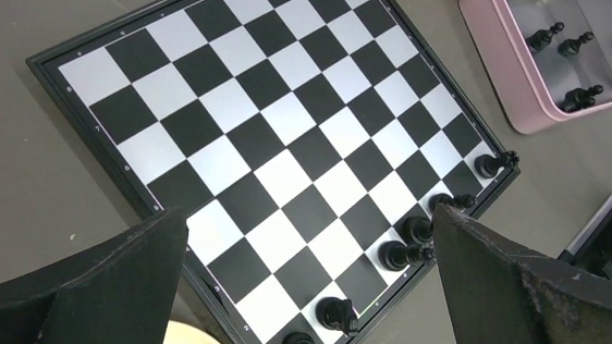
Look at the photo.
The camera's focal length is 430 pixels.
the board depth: 352 millimeters.
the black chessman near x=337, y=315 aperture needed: 22 millimeters.
